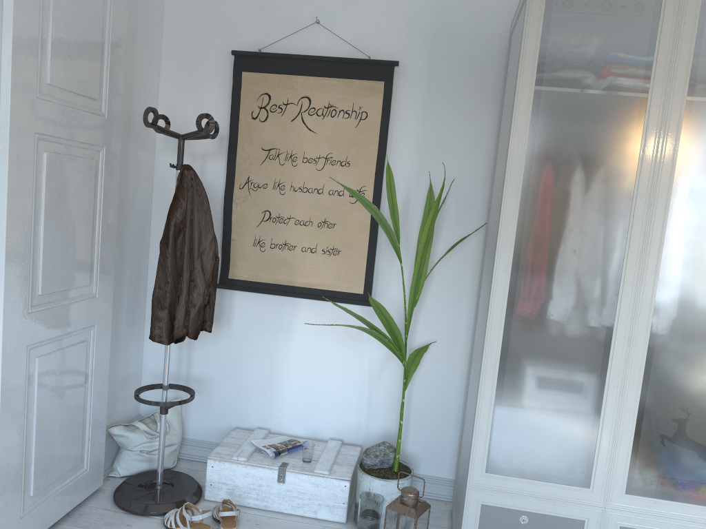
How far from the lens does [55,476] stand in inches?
92.0

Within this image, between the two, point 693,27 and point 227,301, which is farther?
point 227,301

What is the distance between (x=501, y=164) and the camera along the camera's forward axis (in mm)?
2334

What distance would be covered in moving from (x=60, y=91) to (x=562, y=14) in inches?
164

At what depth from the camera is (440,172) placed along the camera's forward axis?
111 inches

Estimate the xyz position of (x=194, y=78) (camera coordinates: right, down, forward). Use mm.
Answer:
(-764, -954, 2950)

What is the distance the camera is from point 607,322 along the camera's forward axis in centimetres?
422

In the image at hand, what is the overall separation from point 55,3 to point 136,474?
6.44 feet

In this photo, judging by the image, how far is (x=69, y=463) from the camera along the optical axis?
243 cm

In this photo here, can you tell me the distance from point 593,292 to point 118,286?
3007 mm

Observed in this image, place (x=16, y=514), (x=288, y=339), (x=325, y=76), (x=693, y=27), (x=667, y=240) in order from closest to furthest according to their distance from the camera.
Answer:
1. (x=693, y=27)
2. (x=16, y=514)
3. (x=325, y=76)
4. (x=288, y=339)
5. (x=667, y=240)

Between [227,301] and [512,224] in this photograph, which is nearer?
[512,224]

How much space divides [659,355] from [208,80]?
123 inches

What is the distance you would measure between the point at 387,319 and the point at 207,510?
104cm

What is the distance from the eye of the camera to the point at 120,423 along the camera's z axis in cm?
286

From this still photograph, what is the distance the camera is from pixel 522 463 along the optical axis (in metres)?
4.25

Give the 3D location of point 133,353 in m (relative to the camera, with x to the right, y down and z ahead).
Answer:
(-1.09, 0.38, 3.03)

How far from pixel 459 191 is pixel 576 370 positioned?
1.90 metres

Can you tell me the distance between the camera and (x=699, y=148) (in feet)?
13.9

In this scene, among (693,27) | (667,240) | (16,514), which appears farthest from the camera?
(667,240)

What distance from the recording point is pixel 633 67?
4.43m

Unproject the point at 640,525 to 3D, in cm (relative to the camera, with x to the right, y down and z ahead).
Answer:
(100, 87, 212)

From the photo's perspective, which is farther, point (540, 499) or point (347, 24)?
point (347, 24)
